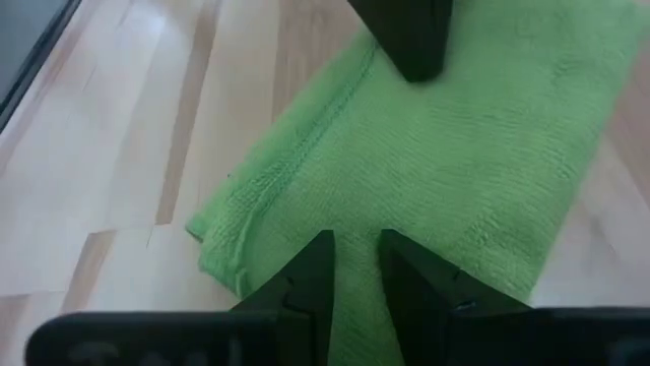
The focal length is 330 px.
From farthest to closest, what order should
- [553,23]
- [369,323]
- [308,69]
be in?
[308,69]
[553,23]
[369,323]

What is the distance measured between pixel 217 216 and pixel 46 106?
0.178 m

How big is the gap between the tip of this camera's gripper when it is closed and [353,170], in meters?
0.032

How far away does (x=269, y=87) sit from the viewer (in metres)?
0.176

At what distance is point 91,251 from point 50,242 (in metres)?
0.027

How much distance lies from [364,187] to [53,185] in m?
0.169

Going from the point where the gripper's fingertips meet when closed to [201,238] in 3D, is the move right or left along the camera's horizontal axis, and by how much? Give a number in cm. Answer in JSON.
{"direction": "left", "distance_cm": 6.1}

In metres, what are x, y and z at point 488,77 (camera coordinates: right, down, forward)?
(0.067, -0.044, 0.134)

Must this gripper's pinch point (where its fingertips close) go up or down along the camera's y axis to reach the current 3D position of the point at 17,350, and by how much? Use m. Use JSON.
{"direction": "down", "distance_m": 0.048}

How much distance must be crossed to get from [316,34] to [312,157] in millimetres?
92

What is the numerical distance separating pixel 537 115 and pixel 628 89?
1.62 inches

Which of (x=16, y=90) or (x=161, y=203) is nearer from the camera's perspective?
(x=161, y=203)

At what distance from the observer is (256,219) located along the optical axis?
0.126m

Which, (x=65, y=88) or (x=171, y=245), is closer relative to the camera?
(x=171, y=245)

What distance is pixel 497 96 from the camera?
0.424ft

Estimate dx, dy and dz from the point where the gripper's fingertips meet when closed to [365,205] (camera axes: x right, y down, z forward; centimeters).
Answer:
(0.4, -1.1, 1.3)

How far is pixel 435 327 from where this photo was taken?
0.067m

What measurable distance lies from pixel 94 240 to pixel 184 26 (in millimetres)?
155

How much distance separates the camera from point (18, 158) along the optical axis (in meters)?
0.194

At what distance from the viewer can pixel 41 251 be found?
0.155 m

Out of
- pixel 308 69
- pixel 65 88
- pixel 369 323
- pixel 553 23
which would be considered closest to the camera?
pixel 369 323

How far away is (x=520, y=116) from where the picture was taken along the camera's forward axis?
0.124 meters

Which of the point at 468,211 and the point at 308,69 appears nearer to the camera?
the point at 468,211

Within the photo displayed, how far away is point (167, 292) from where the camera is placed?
0.130 m

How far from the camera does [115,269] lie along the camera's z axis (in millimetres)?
140

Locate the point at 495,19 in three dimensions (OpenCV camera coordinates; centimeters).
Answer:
(7.7, -7.4, 14.7)

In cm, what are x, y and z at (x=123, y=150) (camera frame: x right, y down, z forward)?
(-10.9, -1.8, 17.7)
